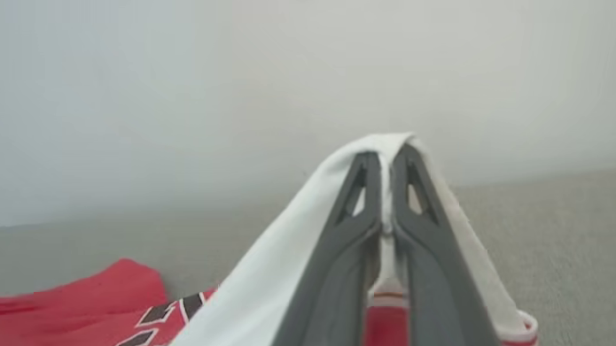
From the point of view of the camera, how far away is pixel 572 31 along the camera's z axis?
1.578 ft

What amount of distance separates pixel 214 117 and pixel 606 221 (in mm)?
519

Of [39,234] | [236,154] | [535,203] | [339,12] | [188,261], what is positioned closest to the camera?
[535,203]

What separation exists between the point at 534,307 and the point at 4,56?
74.2 centimetres

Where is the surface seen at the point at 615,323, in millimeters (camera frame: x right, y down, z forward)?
(215, 109, 273)

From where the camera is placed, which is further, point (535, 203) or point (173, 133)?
point (173, 133)

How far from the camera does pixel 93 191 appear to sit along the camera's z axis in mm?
777

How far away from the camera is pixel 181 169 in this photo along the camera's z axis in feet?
2.36

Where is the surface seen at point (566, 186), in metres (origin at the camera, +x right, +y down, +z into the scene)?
(0.268, 0.015, 0.411)

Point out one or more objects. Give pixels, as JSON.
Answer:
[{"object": "sleeve", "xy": [243, 326]}]

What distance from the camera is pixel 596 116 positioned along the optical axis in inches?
20.76

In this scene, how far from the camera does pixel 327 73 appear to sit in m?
0.59

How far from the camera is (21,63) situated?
67.9 cm

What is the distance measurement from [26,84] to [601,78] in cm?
80.1

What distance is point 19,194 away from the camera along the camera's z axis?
31.97 inches

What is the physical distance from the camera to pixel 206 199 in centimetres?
73.8

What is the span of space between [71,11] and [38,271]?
1.083 feet

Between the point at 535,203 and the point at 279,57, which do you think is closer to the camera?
the point at 535,203
